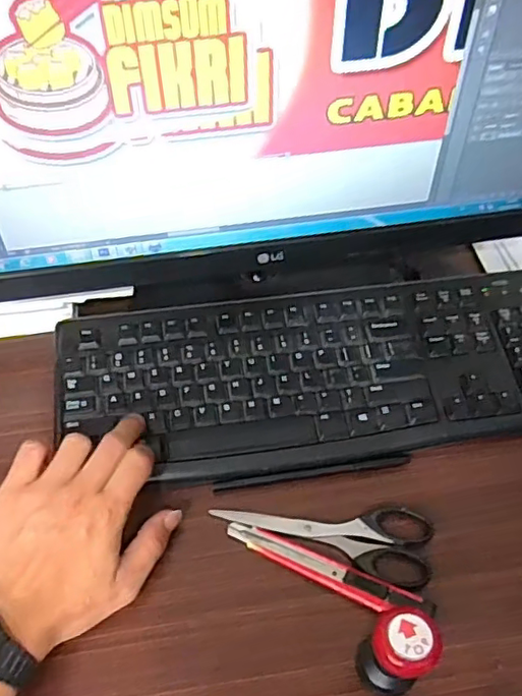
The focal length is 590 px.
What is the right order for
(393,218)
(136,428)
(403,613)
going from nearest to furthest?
(403,613)
(136,428)
(393,218)

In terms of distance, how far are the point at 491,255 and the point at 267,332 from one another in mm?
254

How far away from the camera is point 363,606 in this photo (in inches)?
14.50

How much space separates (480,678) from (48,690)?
0.267 m

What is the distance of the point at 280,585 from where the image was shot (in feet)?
1.246

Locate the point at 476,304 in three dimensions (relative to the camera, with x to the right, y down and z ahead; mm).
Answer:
(180, -32, 511)

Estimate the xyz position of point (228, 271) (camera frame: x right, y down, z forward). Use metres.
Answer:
(-0.031, -0.066, 0.553)

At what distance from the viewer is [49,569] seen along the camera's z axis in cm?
33.8

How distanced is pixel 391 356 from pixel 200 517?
0.198m

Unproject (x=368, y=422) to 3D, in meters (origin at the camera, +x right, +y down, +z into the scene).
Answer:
(0.081, 0.059, 0.447)

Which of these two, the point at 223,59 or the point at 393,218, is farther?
the point at 393,218

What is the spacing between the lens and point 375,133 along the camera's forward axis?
16.38 inches

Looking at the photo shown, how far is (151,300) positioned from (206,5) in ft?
0.814

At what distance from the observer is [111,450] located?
383 millimetres

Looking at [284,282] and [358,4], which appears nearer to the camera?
[358,4]

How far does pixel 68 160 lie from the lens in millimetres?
390

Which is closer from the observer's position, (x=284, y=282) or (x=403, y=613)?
(x=403, y=613)

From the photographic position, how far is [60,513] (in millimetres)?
351

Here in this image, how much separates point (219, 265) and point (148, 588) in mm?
291

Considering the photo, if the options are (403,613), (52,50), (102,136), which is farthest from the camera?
(102,136)

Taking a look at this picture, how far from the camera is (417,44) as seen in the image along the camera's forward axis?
38.0cm

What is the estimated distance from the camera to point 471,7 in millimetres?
372

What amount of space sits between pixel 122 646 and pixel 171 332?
0.797 ft
